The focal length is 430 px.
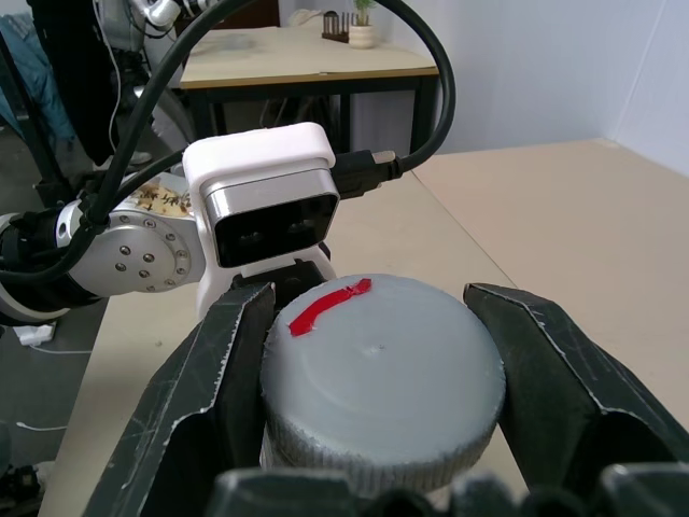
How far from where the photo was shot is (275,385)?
0.248ft

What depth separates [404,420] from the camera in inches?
2.74

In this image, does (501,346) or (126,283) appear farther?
(126,283)

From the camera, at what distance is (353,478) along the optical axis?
6.5cm

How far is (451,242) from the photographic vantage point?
18.62 inches

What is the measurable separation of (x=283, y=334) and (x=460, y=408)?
3.6cm

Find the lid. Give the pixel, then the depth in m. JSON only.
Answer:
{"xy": [383, 373], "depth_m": 0.076}

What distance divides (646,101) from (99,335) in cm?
85.1

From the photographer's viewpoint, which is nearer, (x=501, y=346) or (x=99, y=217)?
(x=501, y=346)

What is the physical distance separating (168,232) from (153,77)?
10.3 cm

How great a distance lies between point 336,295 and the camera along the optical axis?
3.67 inches

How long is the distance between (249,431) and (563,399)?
0.166ft

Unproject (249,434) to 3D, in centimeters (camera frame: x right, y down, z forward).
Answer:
(-1.5, 3.0, 7.0)

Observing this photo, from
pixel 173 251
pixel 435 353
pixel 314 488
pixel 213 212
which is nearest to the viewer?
pixel 314 488

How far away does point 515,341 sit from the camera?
78 mm

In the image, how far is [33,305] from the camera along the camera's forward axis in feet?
0.813

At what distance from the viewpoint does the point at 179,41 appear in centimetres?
13.0

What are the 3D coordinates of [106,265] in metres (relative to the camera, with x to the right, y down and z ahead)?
(-0.129, 0.004, 0.229)
